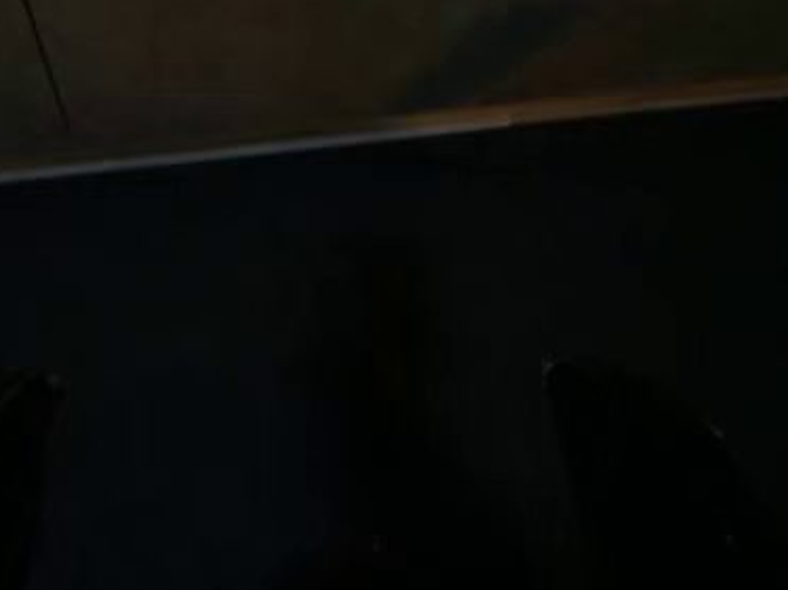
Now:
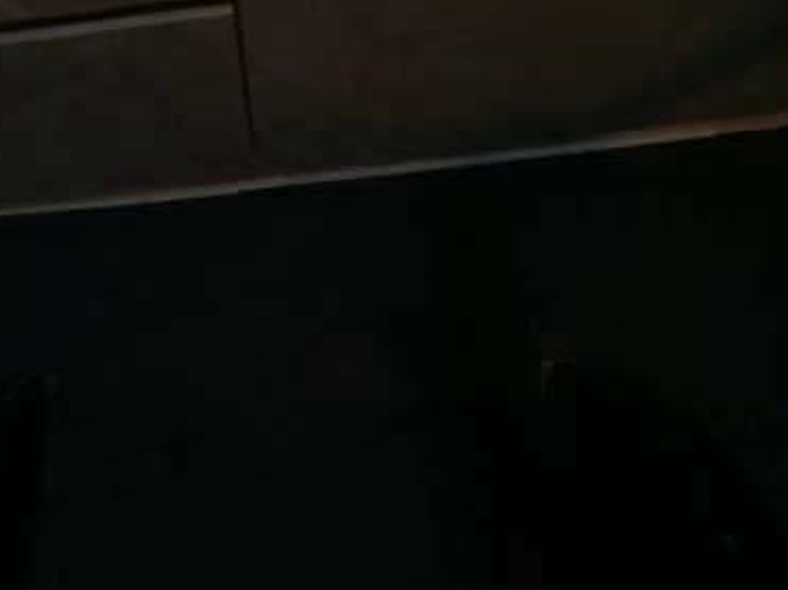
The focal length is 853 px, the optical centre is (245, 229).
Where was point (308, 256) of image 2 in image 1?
[139, 241]
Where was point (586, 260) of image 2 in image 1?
[402, 243]
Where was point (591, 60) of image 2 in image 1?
[369, 36]
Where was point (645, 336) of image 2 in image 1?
[455, 313]
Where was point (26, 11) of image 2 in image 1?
out of view
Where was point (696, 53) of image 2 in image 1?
[464, 33]
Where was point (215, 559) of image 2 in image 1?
[44, 543]
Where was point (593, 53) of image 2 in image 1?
[370, 29]
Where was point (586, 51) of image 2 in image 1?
[363, 27]
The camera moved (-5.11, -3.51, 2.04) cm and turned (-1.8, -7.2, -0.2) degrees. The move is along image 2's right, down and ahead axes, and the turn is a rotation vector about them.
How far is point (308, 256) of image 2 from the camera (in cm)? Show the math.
Match in image 1: (139, 241)
Lens distortion: small
Without the rotation = (139, 241) rotated by (1.8, 7.2, 0.2) degrees = (247, 214)
Disparity in x = 247 - 308 = -61 px
Pixels from centre = 247 - 245 = 2 px
Depth = (focal length * move right - pixels from centre * move ahead) / disparity = (853 * (-5.11) - 2 * 2.04) / (-61) = (-4358.83 - 4.08) / (-61) = -4362.91 / (-61) = 71.5 cm
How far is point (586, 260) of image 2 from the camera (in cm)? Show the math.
Match in image 1: (402, 243)
Lens distortion: small
Without the rotation = (402, 243) rotated by (1.8, 7.2, 0.2) degrees = (516, 217)
Disparity in x = 516 - 586 = -70 px
Pixels from centre = 516 - 245 = 271 px
Depth = (focal length * move right - pixels from centre * move ahead) / disparity = (853 * (-5.11) - 271 * 2.04) / (-70) = (-4358.83 - 552.84) / (-70) = -4911.67 / (-70) = 70.2 cm
